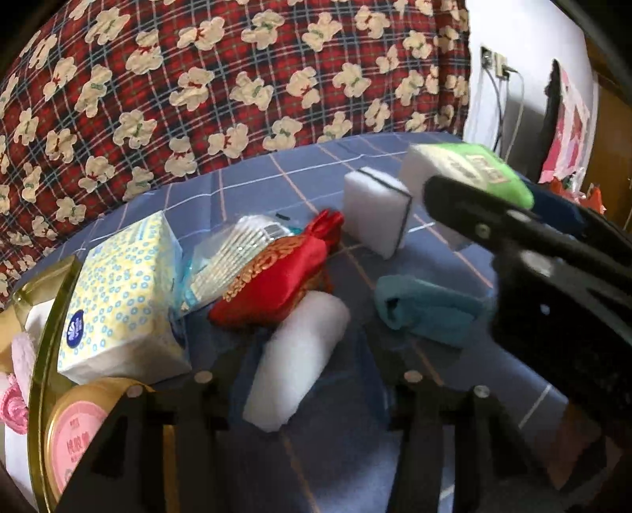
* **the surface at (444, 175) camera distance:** 8.2 cm.
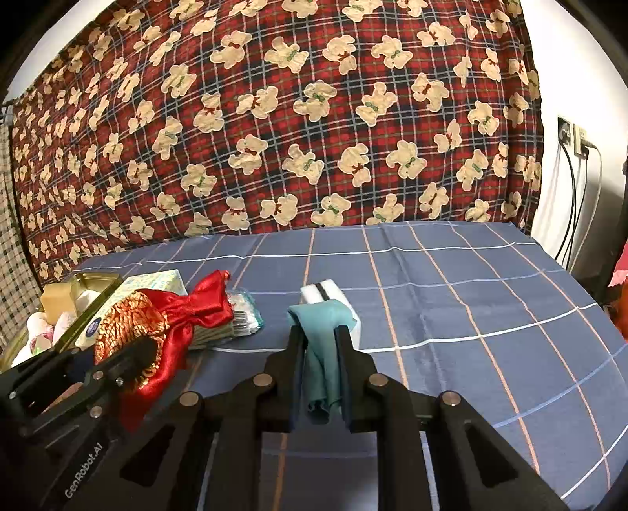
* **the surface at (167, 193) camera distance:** 40.0 cm.
